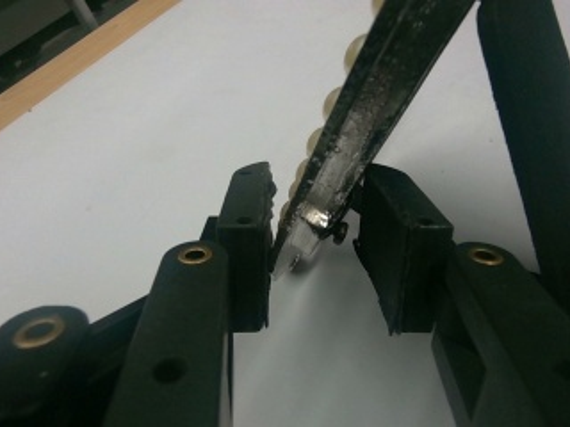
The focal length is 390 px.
Prompt: Range to the black strap seen at (545,152)?
Response: 88 millimeters

Prompt: What distance is the point at (218,257) from the camera at?
Response: 76 millimeters

Prompt: How far away does the thin dark metal strip seen at (360,114) sit from the point where this was shot?
Response: 82 millimeters

Prompt: Depth estimate for the point at (266,93), please.
Response: 260 millimeters

Prompt: distance camera the point at (398,155)
Response: 204 millimeters

